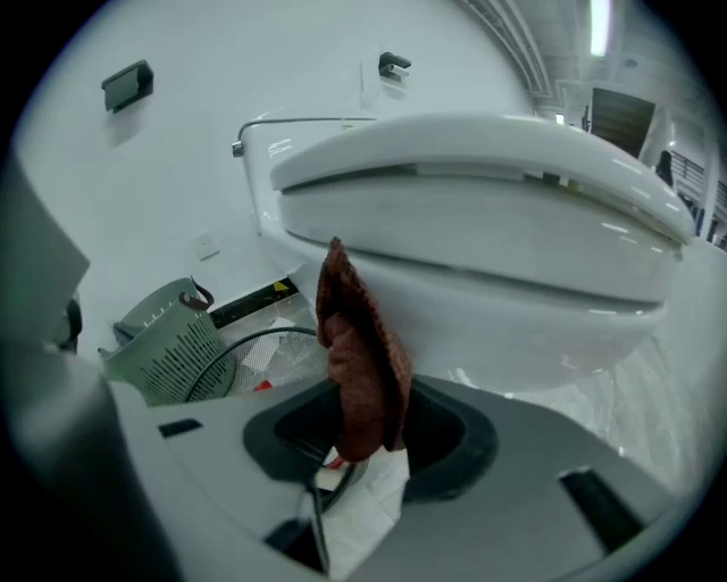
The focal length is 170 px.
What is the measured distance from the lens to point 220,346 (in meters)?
0.416

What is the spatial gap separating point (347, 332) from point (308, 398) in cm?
3.9

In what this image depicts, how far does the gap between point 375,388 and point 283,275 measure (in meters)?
0.771

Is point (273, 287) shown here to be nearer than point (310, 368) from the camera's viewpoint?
No

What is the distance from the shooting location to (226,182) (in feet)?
1.466

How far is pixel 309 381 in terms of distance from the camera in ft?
0.287

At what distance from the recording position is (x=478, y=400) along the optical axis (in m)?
0.063

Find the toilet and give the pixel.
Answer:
[489, 243]

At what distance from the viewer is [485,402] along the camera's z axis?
61mm

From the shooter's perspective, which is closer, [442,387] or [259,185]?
[442,387]

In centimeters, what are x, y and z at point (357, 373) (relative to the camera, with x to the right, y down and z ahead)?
(-0.7, 4.5, 8.7)

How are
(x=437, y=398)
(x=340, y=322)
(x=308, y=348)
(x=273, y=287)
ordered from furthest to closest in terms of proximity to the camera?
(x=273, y=287), (x=308, y=348), (x=340, y=322), (x=437, y=398)

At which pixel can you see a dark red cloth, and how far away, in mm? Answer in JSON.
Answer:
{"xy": [357, 340], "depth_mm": 91}

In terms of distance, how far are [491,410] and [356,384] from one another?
0.067 metres

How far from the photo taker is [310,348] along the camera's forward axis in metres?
0.532

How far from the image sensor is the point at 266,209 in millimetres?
299

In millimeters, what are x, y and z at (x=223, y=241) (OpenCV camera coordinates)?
(-567, -190, 526)

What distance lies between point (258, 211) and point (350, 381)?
14.43 inches

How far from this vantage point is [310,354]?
1.693ft
